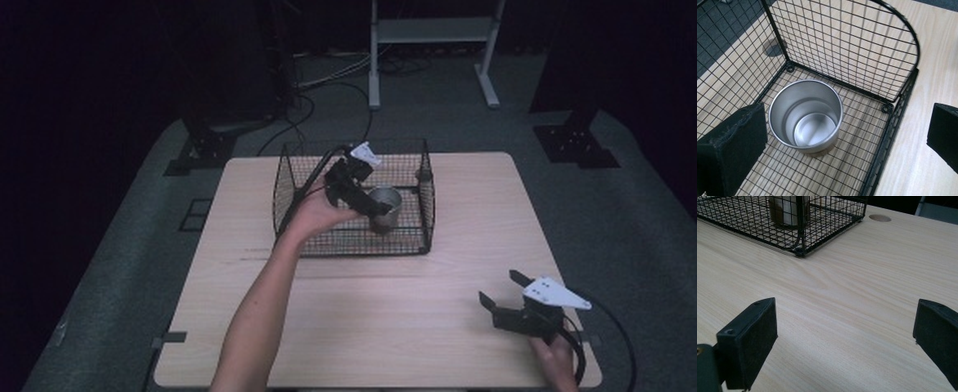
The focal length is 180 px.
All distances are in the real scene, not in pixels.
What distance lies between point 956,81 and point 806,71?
0.260m

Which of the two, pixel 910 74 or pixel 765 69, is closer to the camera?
pixel 910 74

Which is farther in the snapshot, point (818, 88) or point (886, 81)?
point (886, 81)

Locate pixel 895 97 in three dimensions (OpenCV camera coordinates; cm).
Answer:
(10.1, -0.1, 25.9)

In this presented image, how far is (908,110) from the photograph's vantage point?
0.910 feet

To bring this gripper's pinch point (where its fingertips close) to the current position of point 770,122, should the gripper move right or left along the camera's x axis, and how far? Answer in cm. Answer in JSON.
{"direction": "left", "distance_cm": 7.2}

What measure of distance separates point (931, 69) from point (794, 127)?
0.842 feet

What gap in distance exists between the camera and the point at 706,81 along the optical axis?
32.6cm

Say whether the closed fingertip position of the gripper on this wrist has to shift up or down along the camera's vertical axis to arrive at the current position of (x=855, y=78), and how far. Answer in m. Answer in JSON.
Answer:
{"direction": "up", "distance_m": 0.042}

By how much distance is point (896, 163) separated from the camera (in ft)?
0.799

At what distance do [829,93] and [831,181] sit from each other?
0.121m

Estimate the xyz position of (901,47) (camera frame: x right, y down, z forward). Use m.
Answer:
(0.144, -0.096, 0.336)

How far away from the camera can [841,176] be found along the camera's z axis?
0.240 metres

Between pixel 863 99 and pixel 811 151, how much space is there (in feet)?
0.445

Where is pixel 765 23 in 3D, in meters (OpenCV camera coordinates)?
(-0.138, -0.165, 0.394)

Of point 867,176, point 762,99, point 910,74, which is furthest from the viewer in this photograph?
point 762,99

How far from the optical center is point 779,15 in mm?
400

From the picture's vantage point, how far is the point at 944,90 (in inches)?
11.37

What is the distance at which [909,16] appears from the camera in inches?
14.64

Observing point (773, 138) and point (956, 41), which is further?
point (956, 41)

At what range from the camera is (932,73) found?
0.305m

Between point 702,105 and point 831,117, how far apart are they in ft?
0.736

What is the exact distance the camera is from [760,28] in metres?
0.389

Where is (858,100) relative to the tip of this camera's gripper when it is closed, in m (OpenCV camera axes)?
(0.039, -0.003, 0.175)

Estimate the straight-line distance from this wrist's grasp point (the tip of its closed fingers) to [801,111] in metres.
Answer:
0.146

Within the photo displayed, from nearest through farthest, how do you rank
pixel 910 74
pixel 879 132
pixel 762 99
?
pixel 910 74
pixel 879 132
pixel 762 99

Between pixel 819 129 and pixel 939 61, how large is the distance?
24.8 centimetres
